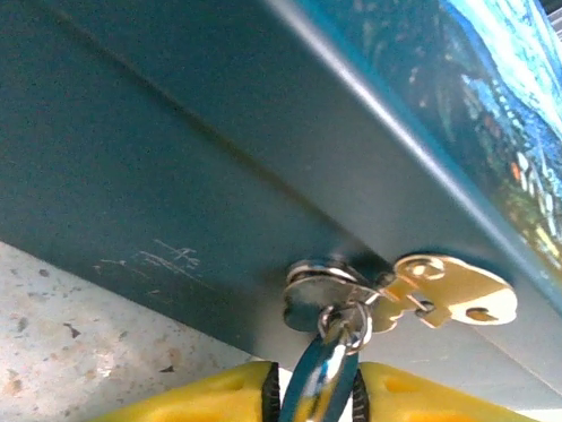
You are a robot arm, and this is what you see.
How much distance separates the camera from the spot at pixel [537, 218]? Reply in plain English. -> I'd say 0.060 metres.
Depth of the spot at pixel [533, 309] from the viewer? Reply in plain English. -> I'd say 0.059 metres.
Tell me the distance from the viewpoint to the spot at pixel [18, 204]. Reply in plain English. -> About 0.071 metres from the camera.
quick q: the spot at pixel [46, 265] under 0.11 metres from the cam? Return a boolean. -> true
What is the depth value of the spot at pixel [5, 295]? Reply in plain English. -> I'd estimate 0.080 metres.
